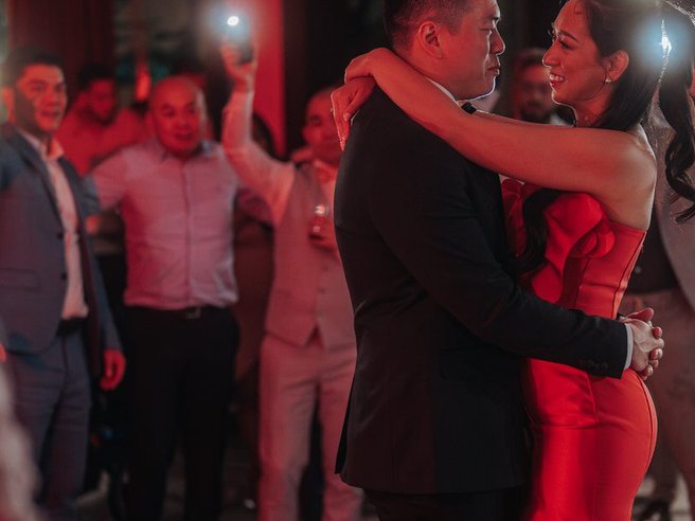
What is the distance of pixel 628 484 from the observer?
2852 millimetres

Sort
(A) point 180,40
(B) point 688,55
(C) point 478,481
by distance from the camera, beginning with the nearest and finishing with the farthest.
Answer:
(C) point 478,481, (B) point 688,55, (A) point 180,40

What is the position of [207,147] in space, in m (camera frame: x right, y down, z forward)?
(-0.47, -0.38, 5.68)

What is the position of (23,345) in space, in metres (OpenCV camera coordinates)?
(-0.95, 0.25, 4.96)

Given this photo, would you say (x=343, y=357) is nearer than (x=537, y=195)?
No

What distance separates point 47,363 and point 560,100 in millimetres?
2504

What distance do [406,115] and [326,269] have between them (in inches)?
105

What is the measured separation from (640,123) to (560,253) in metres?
0.29

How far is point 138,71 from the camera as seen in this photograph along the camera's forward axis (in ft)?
32.0

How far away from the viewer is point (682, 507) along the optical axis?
276 inches

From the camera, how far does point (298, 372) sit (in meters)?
5.46

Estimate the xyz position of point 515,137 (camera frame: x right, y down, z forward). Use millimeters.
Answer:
(281, -206, 2773)

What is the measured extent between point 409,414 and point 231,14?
2710 mm

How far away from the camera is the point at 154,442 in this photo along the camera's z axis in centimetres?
543

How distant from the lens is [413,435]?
2.77 m

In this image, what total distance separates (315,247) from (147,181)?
23.3 inches

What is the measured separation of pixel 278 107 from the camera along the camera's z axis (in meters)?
7.78

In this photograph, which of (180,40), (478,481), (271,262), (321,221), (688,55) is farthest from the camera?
(180,40)

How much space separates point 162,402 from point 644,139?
2817mm

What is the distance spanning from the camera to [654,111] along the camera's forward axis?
4.67 metres

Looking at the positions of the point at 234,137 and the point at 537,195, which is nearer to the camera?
the point at 537,195

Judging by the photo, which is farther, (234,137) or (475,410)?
(234,137)

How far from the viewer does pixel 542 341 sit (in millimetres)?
2731
